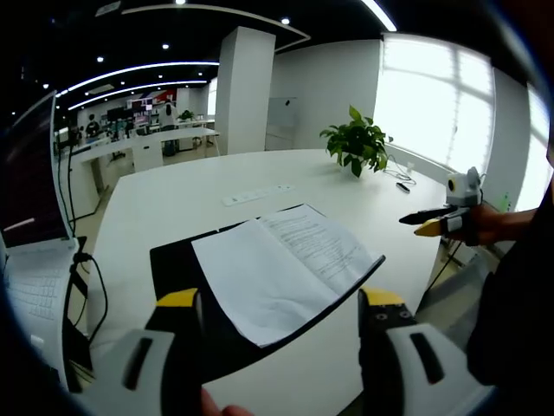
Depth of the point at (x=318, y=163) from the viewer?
44.8 inches
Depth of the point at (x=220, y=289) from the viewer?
11.7 inches
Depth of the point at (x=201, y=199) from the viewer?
23.0 inches
